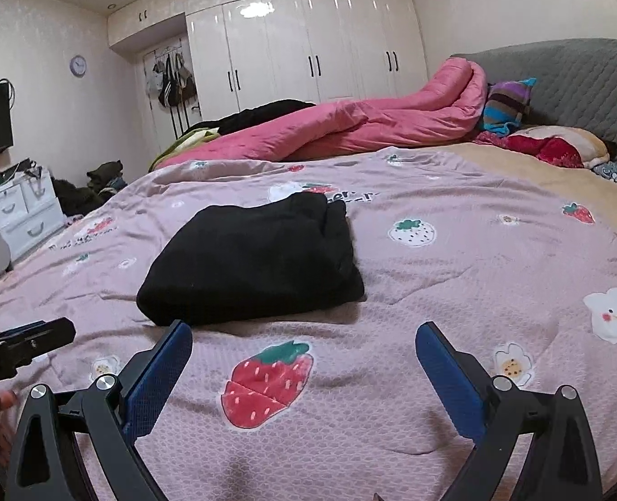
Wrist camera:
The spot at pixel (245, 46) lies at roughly 83 in from the camera.
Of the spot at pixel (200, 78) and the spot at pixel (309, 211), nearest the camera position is the spot at pixel (309, 211).
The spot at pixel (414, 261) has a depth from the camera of 10 in.
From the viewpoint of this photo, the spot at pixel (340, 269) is 8 in away.
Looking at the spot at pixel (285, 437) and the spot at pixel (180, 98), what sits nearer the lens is the spot at pixel (285, 437).
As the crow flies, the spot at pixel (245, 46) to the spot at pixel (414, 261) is 110 in.
